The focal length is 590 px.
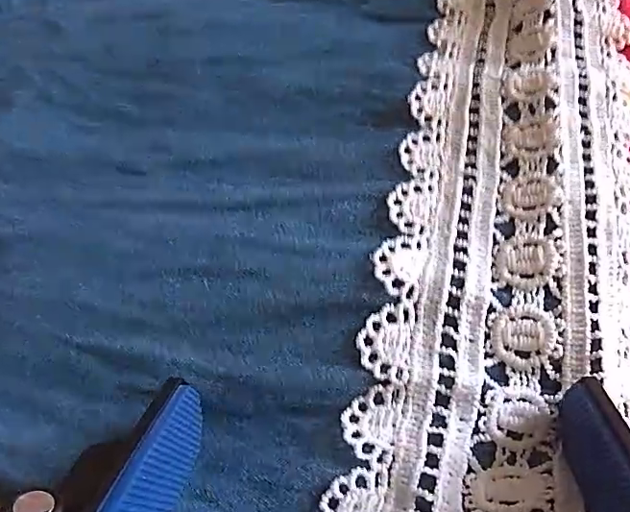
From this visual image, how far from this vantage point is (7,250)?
6.05 inches

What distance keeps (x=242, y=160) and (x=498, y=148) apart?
0.07m

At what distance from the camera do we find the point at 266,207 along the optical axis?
15.4 centimetres

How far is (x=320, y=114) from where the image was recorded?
0.17m

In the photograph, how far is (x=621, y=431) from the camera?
0.09 meters

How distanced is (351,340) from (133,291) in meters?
0.06

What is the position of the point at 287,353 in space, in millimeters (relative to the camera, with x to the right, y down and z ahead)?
(-6, 22, 129)

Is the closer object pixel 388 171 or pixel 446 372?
pixel 446 372

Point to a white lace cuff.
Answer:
(521, 254)

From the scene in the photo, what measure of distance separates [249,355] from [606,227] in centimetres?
8.9

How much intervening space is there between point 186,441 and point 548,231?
0.09 metres

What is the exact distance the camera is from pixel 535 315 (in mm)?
120

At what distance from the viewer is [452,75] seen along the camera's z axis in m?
0.17

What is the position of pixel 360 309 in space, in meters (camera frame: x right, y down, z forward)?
(0.010, 0.012, 0.132)

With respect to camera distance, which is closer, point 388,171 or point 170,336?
point 170,336

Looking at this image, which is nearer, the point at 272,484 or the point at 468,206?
the point at 272,484

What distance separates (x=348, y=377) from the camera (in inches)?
4.84

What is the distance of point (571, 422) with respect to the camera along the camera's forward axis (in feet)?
0.32
